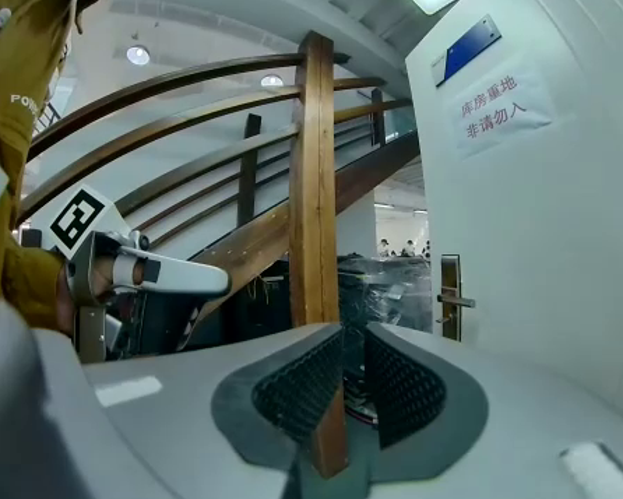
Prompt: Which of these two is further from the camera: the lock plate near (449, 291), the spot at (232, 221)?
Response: spot at (232, 221)

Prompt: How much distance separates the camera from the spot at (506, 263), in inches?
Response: 15.2

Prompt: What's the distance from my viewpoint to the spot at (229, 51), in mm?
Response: 1661

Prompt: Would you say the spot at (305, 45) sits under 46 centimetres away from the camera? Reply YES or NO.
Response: NO

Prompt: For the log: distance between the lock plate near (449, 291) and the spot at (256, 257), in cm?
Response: 72.2

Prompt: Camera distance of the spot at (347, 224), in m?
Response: 2.698

